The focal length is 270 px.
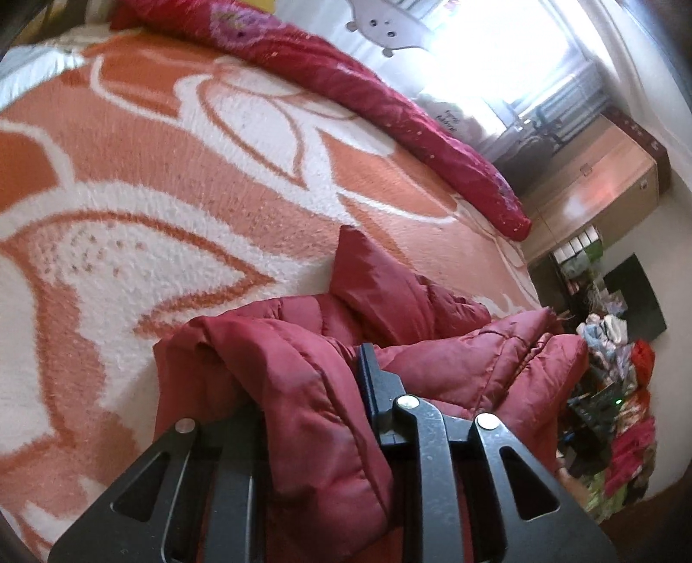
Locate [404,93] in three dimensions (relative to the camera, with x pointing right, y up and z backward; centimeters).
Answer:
(35.5, 94.1, -104.1)

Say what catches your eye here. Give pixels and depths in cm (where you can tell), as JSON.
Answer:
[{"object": "wooden dresser", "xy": [606, 182]}, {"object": "dark red puffer jacket", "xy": [454, 368]}, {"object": "floor", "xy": [664, 516]}, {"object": "rolled magenta quilt", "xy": [346, 74], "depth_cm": 55.7}]

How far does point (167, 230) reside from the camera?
201 millimetres

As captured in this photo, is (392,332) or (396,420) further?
(392,332)

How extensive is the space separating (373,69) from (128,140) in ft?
3.971

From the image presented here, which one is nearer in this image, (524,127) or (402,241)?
(402,241)

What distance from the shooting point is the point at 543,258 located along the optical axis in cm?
161.6

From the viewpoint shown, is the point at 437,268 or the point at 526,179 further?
the point at 526,179

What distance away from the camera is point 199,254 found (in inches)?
8.30

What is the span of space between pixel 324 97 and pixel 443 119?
831mm

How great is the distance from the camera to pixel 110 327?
0.142 metres

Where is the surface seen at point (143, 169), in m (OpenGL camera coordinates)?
(-0.198, 0.119, -0.208)

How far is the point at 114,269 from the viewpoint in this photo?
159mm

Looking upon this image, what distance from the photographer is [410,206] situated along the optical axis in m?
0.489

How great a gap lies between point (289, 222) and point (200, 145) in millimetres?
156

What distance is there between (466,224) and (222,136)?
0.631m

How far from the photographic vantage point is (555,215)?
1547 mm

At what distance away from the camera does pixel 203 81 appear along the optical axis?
1.118ft
